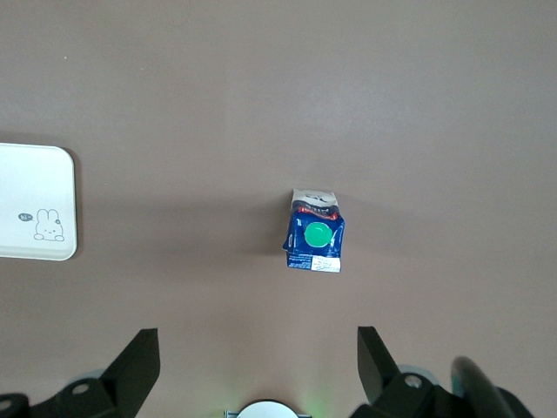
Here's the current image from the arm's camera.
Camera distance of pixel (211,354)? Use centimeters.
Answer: About 68.9 centimeters.
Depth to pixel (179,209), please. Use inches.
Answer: About 25.1 inches.
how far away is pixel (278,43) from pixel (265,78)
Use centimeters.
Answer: About 6.2 centimeters.
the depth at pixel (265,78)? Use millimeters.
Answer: About 594 millimeters.
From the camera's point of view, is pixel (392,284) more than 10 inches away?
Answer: Yep.
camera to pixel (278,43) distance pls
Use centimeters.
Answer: About 58.3 centimeters.
